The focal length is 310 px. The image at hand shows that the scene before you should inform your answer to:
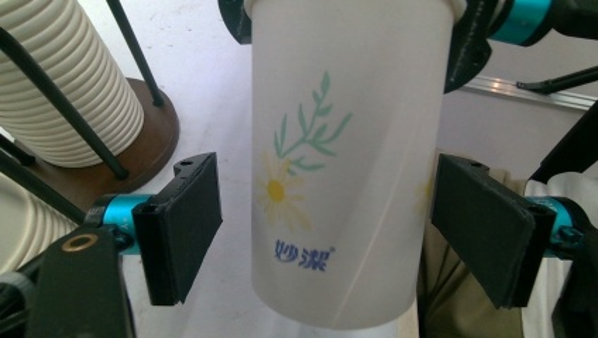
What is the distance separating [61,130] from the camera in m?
0.17

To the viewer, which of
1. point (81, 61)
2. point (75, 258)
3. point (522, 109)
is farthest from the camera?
point (522, 109)

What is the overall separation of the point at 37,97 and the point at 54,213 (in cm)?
5.8

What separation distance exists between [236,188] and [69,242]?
0.495ft

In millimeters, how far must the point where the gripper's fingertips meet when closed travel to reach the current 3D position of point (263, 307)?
98

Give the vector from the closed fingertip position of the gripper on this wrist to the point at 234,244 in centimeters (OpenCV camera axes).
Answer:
(-5.0, 4.0, 7.7)

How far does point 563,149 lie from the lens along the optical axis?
40.1 cm

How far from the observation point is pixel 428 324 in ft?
0.94

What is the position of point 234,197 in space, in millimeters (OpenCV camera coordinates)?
(-44, 20, 208)

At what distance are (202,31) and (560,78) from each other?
1.18 meters

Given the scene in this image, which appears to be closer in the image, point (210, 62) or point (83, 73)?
point (83, 73)

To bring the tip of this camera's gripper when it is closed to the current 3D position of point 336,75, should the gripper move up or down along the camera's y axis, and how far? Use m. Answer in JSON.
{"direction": "up", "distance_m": 0.029}

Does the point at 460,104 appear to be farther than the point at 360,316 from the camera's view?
Yes

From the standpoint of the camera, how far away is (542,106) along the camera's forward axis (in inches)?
40.03

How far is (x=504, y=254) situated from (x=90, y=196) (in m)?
0.21

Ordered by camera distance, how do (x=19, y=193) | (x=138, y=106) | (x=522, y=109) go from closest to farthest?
1. (x=19, y=193)
2. (x=138, y=106)
3. (x=522, y=109)

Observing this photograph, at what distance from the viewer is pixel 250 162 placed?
0.730 ft

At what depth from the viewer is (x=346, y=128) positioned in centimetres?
6.0

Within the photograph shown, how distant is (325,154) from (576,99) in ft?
4.50

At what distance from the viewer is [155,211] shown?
6.7cm

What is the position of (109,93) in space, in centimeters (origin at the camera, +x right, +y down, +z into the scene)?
(-11.4, -4.5, 18.3)

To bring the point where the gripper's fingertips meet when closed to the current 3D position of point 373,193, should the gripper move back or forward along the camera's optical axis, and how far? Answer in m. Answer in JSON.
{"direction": "back", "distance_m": 0.049}

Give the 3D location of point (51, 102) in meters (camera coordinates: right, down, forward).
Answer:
(-0.110, -0.030, 0.135)

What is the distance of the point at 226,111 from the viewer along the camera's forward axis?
9.72 inches

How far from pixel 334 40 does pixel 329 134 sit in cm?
2.6

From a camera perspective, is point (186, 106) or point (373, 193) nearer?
point (373, 193)

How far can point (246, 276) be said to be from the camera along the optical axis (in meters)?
0.18
